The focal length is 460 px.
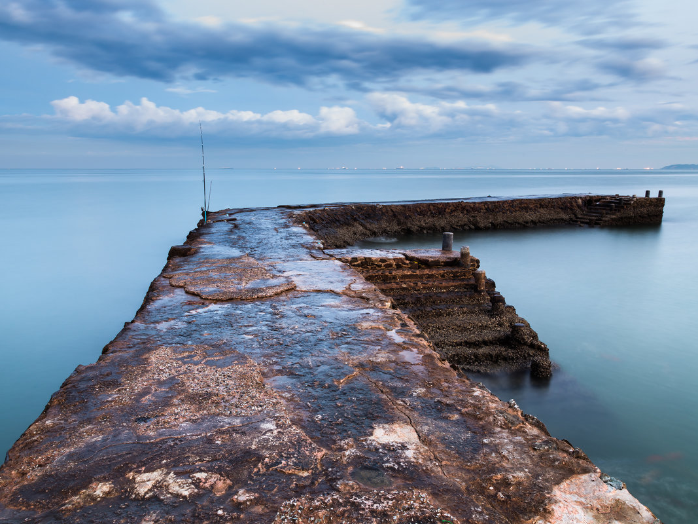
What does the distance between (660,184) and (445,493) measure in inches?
3746

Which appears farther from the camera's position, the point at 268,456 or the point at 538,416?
the point at 538,416

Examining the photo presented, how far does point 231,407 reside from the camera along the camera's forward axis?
3.14m

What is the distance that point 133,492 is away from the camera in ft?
7.46

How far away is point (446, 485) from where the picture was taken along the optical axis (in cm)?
242

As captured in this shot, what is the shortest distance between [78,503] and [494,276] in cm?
1418

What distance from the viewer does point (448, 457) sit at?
2672 mm

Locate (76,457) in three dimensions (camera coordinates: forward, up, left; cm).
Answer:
(254, -110, 154)

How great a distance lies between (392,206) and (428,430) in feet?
72.5

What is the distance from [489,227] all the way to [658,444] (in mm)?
21239

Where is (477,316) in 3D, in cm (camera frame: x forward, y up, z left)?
(858, -100, -239)

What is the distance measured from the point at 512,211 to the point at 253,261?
2277cm

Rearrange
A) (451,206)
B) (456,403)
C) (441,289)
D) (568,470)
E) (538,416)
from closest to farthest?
1. (568,470)
2. (456,403)
3. (538,416)
4. (441,289)
5. (451,206)

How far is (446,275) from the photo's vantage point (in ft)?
30.3

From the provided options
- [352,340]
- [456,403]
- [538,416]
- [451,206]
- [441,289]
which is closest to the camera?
[456,403]

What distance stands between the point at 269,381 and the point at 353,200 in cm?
3780

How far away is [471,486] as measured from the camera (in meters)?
2.43

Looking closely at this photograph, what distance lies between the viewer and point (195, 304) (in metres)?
5.55

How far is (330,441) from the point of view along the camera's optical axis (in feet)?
9.08

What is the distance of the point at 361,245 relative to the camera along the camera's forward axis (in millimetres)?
20341

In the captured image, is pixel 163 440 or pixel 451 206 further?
pixel 451 206

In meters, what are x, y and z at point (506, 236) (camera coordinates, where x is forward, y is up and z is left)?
(23.98, 1.34, -8.16)

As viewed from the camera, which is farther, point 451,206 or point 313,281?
point 451,206
